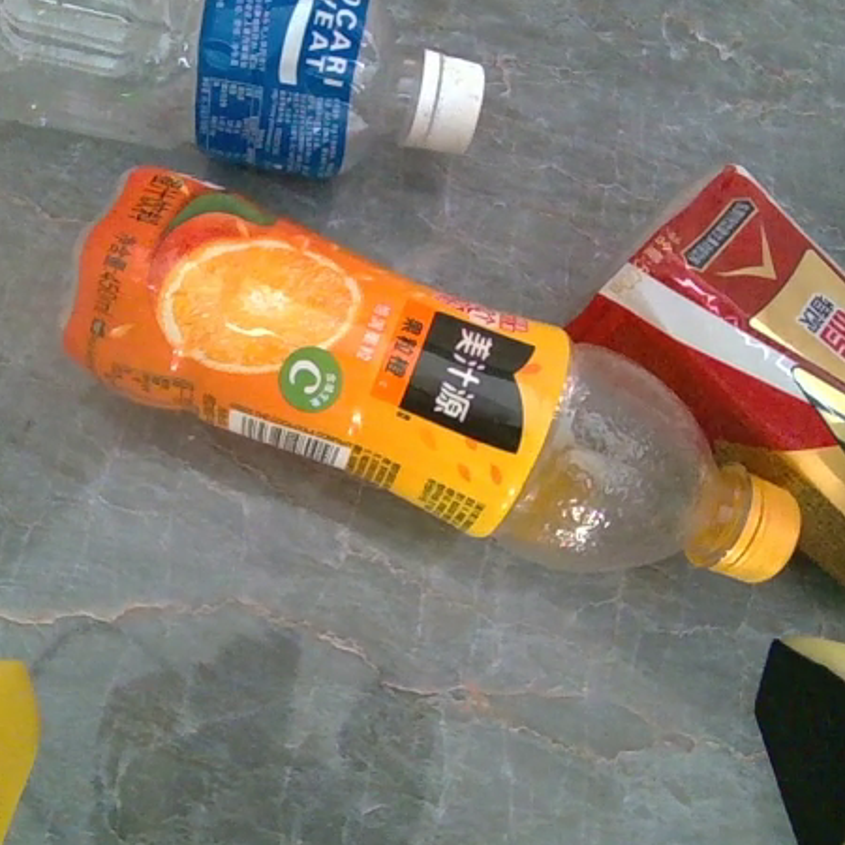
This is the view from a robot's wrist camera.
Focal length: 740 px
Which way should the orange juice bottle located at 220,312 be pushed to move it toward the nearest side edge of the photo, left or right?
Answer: left
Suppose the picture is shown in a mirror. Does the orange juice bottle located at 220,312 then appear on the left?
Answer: no
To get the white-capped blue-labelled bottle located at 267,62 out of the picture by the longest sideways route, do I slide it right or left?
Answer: right
